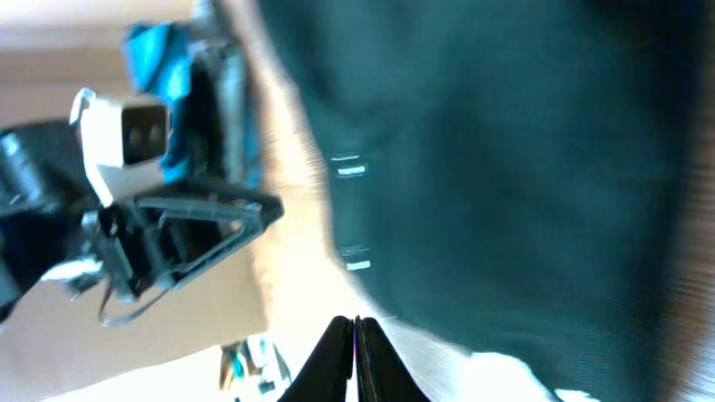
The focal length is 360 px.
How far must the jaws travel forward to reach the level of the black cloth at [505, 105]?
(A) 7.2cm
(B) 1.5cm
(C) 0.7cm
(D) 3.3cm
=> (D) 3.3cm
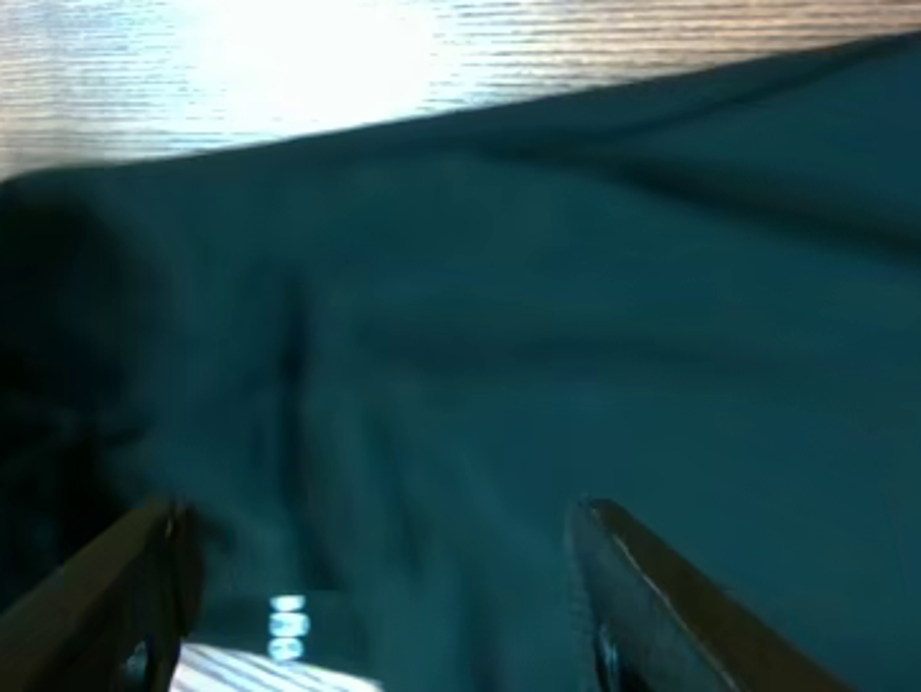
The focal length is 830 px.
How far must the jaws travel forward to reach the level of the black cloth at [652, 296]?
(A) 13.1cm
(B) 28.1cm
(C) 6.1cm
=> (A) 13.1cm
